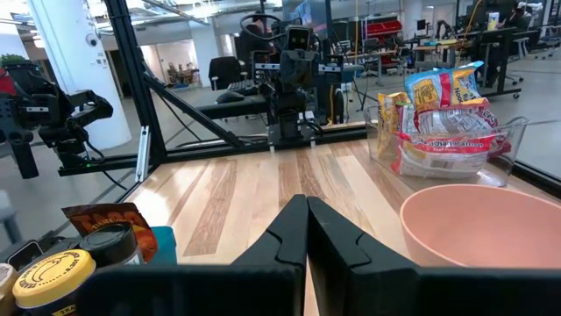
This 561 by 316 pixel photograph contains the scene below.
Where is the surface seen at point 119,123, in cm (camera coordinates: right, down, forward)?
(-233.2, -52.8, 409.3)

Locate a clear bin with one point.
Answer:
(451, 132)

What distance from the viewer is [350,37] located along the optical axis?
5.195 metres

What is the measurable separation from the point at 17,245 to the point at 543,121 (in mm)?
4496

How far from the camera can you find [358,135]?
77.1 cm

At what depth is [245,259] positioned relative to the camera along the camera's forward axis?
0.061 metres

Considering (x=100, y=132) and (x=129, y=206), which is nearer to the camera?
(x=129, y=206)

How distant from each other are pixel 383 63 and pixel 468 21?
141.8 centimetres

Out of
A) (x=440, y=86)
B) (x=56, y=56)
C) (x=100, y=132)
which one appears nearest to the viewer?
(x=440, y=86)

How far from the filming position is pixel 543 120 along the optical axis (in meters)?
3.273

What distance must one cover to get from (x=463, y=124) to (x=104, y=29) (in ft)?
17.923

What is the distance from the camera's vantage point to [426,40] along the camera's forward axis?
5.129 metres

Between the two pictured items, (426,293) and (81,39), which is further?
(81,39)

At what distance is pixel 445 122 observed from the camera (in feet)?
1.450

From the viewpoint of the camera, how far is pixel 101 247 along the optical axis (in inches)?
9.57

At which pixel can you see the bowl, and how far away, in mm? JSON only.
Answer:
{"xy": [482, 223], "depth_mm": 319}

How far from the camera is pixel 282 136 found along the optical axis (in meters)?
0.767

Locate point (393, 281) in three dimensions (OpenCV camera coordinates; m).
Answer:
(0.016, 0.018, 0.041)

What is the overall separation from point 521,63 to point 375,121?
687.2 cm
